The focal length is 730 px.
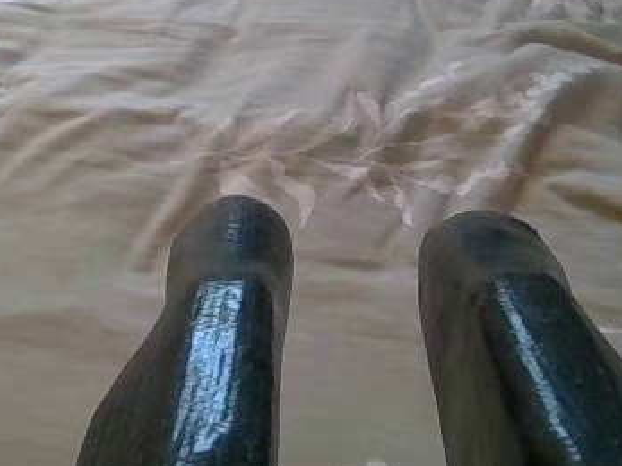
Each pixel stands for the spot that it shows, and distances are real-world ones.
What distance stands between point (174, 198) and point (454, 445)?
1.149ft

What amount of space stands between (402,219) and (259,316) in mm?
334

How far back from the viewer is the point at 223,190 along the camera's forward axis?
419 mm

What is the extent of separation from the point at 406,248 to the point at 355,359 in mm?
73

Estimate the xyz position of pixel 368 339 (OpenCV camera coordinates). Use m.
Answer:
(0.028, 0.053, 0.356)

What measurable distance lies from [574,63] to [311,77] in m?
0.17

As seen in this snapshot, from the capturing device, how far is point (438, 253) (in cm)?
9.2

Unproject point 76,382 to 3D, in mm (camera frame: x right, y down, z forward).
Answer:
(-116, 74, 353)

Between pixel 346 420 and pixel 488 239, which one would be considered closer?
pixel 488 239

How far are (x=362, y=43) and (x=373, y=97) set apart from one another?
6.0 cm

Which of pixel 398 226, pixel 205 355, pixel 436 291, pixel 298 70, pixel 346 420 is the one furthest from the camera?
pixel 298 70

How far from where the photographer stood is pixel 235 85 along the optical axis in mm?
476

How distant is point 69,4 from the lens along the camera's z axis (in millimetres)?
543

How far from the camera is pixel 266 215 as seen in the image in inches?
3.67

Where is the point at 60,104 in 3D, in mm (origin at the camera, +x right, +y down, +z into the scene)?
(-168, -85, 472)

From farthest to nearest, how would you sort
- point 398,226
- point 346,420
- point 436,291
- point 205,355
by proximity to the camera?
point 398,226 > point 346,420 > point 436,291 > point 205,355

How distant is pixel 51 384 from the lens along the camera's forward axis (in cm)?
35.3

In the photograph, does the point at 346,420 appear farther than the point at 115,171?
No

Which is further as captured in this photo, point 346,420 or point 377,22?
point 377,22

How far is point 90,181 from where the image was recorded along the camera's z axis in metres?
0.43

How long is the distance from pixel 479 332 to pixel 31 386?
1.074ft

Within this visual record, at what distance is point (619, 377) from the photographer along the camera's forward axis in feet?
0.21

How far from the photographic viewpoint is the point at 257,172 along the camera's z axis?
426mm
